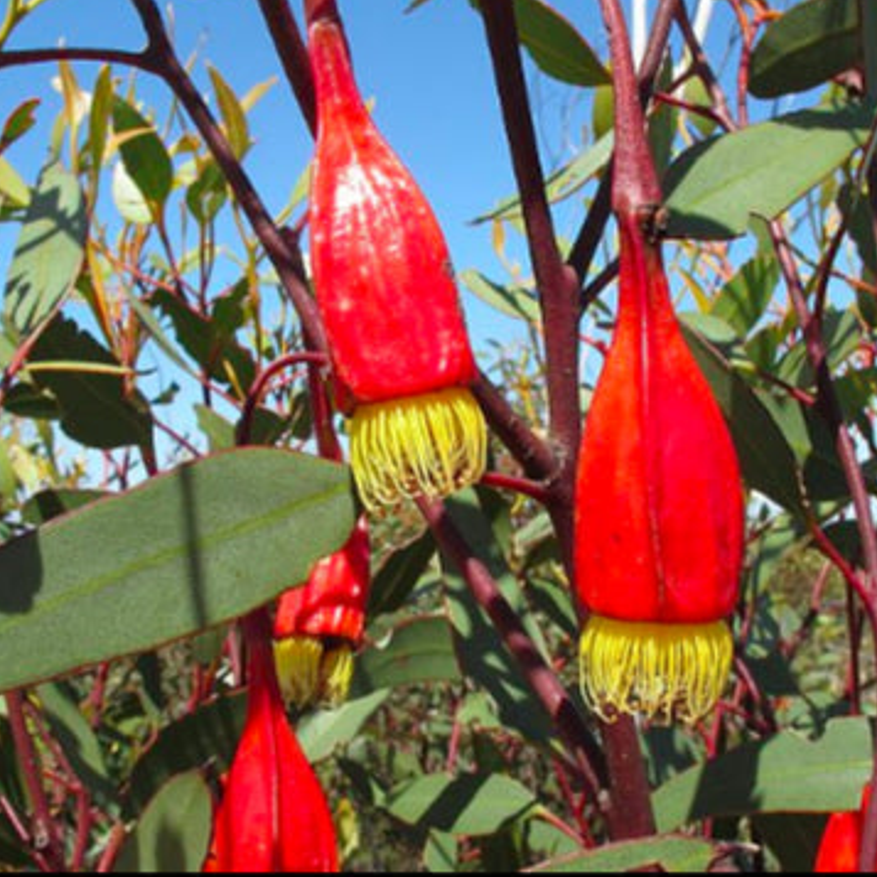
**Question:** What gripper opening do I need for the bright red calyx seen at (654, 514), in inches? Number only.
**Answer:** 0.8

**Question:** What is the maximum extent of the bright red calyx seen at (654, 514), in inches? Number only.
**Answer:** 2.2

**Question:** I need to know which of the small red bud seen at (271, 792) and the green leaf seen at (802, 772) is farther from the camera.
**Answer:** green leaf

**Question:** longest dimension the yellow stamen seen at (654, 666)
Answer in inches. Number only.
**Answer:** 0.7

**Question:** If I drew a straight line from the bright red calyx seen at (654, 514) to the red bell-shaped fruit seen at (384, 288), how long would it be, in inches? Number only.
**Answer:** 1.6

